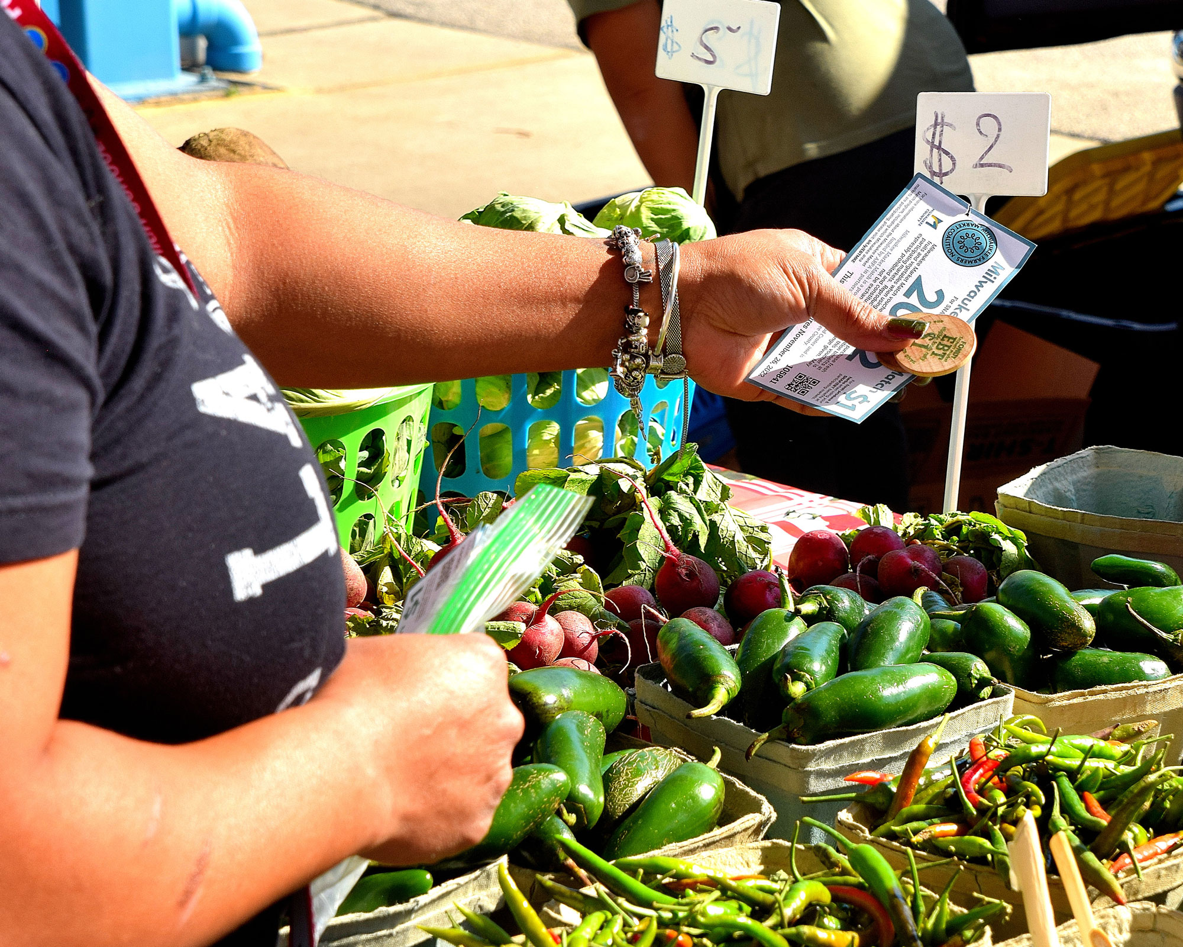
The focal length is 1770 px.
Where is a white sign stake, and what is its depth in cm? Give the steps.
Pixel: (977, 174)
Endpoints: (949, 511), (988, 92)
Apparent size = √((988 − 949)² + (511 − 92)²) = 421 px
Real size ≈ 27.6 cm
Distance = focal length × real size ÷ apparent size = 1770 × 27.6 ÷ 421 = 116.0 cm
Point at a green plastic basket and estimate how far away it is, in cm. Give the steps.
Pixel: (385, 476)
Endpoints: (349, 547), (393, 388)
Apparent size = √((393 − 349)² + (547 − 388)²) = 165 px
Real size ≈ 10.5 cm
Distance = focal length × real size ÷ apparent size = 1770 × 10.5 ÷ 165 = 112.6 cm
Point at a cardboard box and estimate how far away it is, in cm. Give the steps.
Pixel: (999, 419)
Endpoints: (910, 490), (1082, 357)
Apparent size = √((1082 − 910)² + (490 − 357)²) = 217 px
Real size ≈ 20.2 cm
Distance = focal length × real size ÷ apparent size = 1770 × 20.2 ÷ 217 = 164.8 cm
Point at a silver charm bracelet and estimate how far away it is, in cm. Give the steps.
Pixel: (635, 323)
Endpoints: (628, 228), (642, 434)
Apparent size = √((642 − 628)² + (434 − 228)²) = 206 px
Real size ≈ 11.7 cm
Distance = focal length × real size ÷ apparent size = 1770 × 11.7 ÷ 206 = 100.5 cm
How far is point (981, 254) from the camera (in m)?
1.047
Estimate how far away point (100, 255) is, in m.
0.657
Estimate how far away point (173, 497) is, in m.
0.672
